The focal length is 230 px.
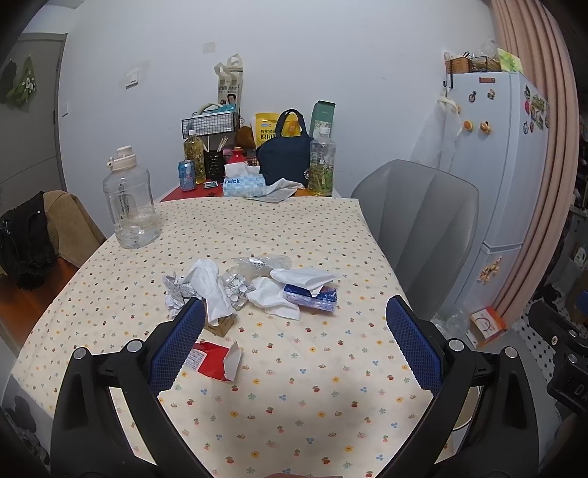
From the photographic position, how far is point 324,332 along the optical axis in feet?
0.924

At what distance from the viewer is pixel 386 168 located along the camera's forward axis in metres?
0.771

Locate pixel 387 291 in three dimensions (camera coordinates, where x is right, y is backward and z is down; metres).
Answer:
(0.160, -0.356, 0.096)

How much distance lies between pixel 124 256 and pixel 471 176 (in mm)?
1418

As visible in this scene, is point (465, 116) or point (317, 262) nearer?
point (317, 262)

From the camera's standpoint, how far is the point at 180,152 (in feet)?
3.447

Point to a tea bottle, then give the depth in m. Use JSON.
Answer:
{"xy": [322, 165], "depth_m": 0.718}

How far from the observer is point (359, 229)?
0.559 metres

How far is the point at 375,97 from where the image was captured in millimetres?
975

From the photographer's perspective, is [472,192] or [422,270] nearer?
[472,192]

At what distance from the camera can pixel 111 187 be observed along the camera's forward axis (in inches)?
14.23

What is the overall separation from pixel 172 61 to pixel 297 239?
1174 millimetres

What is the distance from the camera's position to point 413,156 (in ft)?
3.678

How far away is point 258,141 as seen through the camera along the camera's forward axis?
2.993 ft

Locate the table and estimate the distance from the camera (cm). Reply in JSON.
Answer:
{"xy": [294, 367], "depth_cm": 23.4}

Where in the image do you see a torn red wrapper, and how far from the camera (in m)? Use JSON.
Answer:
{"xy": [215, 361], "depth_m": 0.232}

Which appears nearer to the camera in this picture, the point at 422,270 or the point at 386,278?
the point at 386,278

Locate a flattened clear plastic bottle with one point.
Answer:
(263, 265)

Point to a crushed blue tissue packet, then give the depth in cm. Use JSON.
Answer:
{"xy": [312, 297], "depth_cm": 29.2}

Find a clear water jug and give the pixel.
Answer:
(131,205)

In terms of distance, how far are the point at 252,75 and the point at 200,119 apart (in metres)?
0.343

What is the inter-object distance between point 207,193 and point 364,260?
0.605 meters

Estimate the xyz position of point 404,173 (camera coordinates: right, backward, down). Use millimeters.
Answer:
(399, -725, -223)
